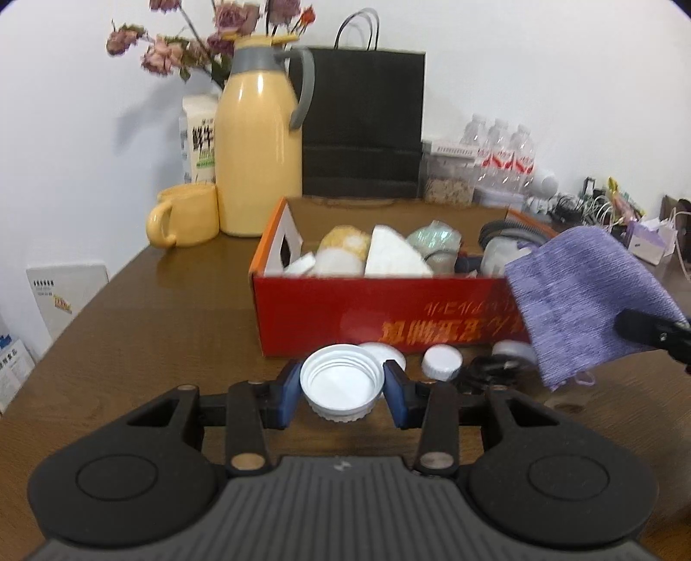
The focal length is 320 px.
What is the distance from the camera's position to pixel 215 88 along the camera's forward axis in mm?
569

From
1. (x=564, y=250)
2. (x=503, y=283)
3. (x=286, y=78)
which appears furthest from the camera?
(x=286, y=78)

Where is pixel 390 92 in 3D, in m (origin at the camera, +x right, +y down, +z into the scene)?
(0.086, -0.357, 0.508)

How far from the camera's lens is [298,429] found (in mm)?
182

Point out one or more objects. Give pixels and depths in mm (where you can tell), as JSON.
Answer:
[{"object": "tall yellow flask", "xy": [258, 146], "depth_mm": 412}, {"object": "white ribbed plastic lid", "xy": [341, 386], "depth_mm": 141}, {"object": "black cable", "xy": [488, 371]}, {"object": "black paper bag", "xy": [362, 124], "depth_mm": 539}, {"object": "yellow mug", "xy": [185, 220], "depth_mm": 423}, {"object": "long red cardboard box", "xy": [388, 319], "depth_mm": 222}]

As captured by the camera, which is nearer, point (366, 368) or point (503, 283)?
point (366, 368)

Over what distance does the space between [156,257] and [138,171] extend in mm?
409

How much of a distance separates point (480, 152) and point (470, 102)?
0.128 meters

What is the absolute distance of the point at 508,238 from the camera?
11.45 inches

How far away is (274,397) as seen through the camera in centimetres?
10.4

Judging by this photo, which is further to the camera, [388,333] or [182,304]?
[182,304]

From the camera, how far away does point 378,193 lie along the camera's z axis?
593 millimetres

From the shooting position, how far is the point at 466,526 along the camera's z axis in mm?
40

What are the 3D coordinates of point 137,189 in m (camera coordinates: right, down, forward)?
(-0.509, -0.245, 0.655)

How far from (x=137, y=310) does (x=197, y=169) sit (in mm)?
306

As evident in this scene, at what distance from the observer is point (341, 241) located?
11.85 inches

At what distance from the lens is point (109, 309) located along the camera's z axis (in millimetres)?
284

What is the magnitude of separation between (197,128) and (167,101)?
250 millimetres
